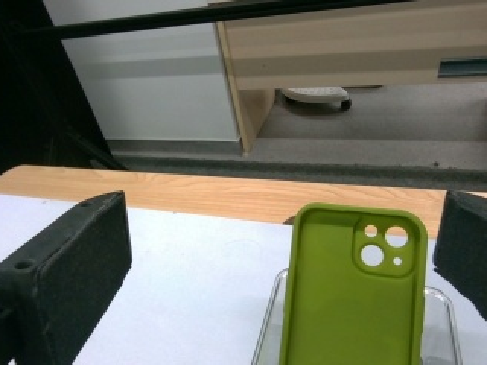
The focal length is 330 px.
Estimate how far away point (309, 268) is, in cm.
20.7
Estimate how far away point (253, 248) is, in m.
0.332
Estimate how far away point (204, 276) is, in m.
0.314
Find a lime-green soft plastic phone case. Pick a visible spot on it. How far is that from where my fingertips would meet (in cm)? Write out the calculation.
Where the fingertips would meet: pixel (277, 207), depth ≈ 11.2 cm
Lime-green soft plastic phone case: pixel (356, 269), depth ≈ 20.0 cm
Forward = object depth - fingertip depth = 20.0 - 11.2 = 8.8 cm
Right of the fingertips ≈ 5.5 cm
Down from the fingertips ≈ 4.5 cm
Total distance = √(forward² + right² + down²) = √(8.8² + 5.5² + 4.5²) = 11.3 cm
